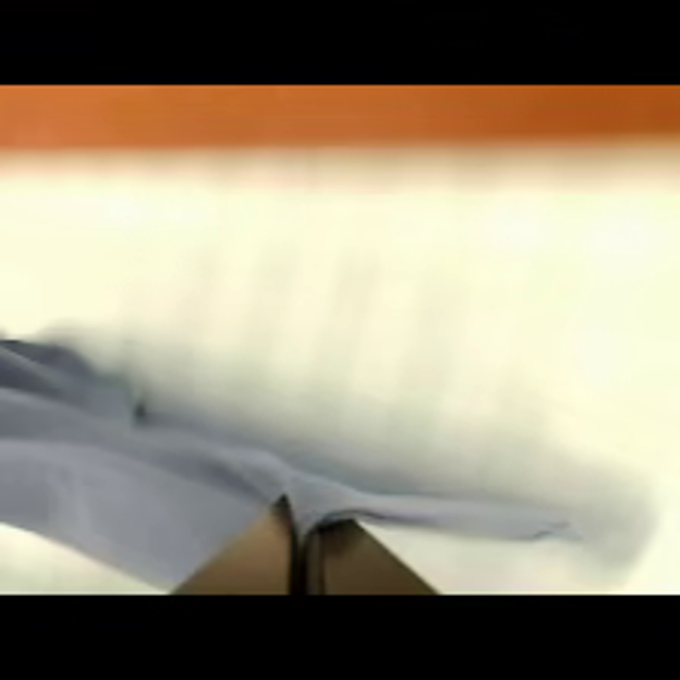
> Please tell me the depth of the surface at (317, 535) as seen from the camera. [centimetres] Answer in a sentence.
Looking through the camera, the surface at (317, 535) is about 16.7 centimetres away.
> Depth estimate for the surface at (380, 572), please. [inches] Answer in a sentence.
Looking through the camera, the surface at (380, 572) is about 5.6 inches away.
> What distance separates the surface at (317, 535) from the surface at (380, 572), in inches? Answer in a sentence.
The Euclidean distance from the surface at (317, 535) to the surface at (380, 572) measures 1.1 inches.
